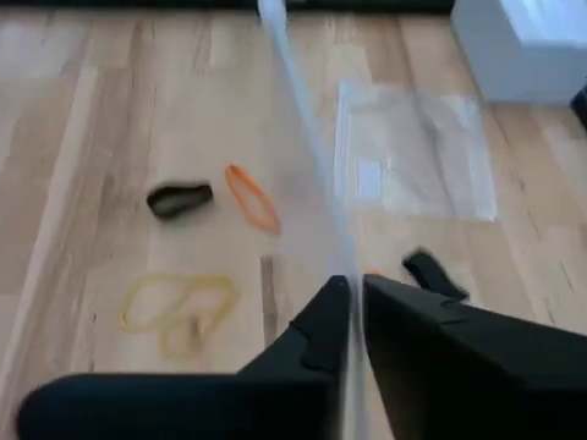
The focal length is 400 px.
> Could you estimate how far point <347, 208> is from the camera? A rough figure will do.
around 14 inches
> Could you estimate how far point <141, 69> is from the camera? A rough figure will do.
around 17 inches
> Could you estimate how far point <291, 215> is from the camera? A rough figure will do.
around 14 inches
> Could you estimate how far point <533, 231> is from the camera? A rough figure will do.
around 14 inches
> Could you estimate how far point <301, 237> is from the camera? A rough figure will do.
around 13 inches
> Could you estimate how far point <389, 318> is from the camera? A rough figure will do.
around 3 inches
